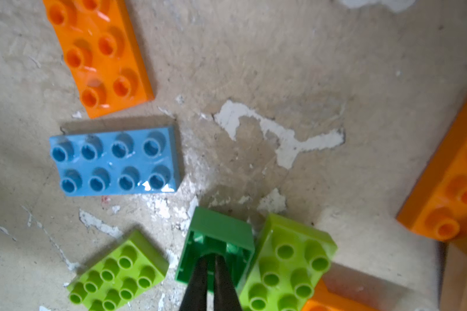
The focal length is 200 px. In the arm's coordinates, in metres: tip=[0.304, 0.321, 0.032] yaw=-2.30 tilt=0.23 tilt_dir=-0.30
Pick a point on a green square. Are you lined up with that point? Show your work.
Green square: pixel (220, 235)
Spot straight below the gripper: (210, 262)
Error right in the image ~ 0.005 m
Error up in the image ~ 0.017 m
Image right, in the arm's axes = (cos(yaw), sin(yaw)) = (cos(-2.30), sin(-2.30)) = (-0.666, -0.746)
Image up, in the arm's axes = (-sin(yaw), cos(yaw)) = (0.746, -0.666)
Move = error right * image right + error up * image up = 0.005 * (-0.666, -0.746) + 0.017 * (0.746, -0.666) = (0.009, -0.015) m
Goal = tip + move = (0.304, 0.321) + (0.009, -0.015) = (0.313, 0.306) m
Distance to move = sqrt(0.009**2 + (-0.015)**2) = 0.017 m
Lined up (within 0.02 m)? 0.017 < 0.02, so yes
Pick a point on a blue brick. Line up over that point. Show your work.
Blue brick: pixel (124, 161)
Spot straight below the gripper: (210, 262)
Error right in the image ~ -0.044 m
Error up in the image ~ 0.045 m
Image right, in the arm's axes = (cos(yaw), sin(yaw)) = (cos(-2.30), sin(-2.30)) = (-0.666, -0.746)
Image up, in the arm's axes = (-sin(yaw), cos(yaw)) = (0.746, -0.666)
Move = error right * image right + error up * image up = -0.044 * (-0.666, -0.746) + 0.045 * (0.746, -0.666) = (0.063, 0.003) m
Goal = tip + move = (0.304, 0.321) + (0.063, 0.003) = (0.367, 0.324) m
Distance to move = sqrt(0.063**2 + 0.003**2) = 0.063 m
Already lined up (within 0.02 m)? 0.063 >= 0.02, so no
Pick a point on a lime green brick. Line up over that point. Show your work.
Lime green brick: pixel (132, 269)
Spot straight below the gripper: (210, 262)
Error right in the image ~ -0.048 m
Error up in the image ~ -0.019 m
Image right, in the arm's axes = (cos(yaw), sin(yaw)) = (cos(-2.30), sin(-2.30)) = (-0.666, -0.746)
Image up, in the arm's axes = (-sin(yaw), cos(yaw)) = (0.746, -0.666)
Move = error right * image right + error up * image up = -0.048 * (-0.666, -0.746) + (-0.019) * (0.746, -0.666) = (0.018, 0.048) m
Goal = tip + move = (0.304, 0.321) + (0.018, 0.048) = (0.322, 0.369) m
Distance to move = sqrt(0.018**2 + 0.048**2) = 0.051 m
Already lined up (within 0.02 m)? 0.051 >= 0.02, so no
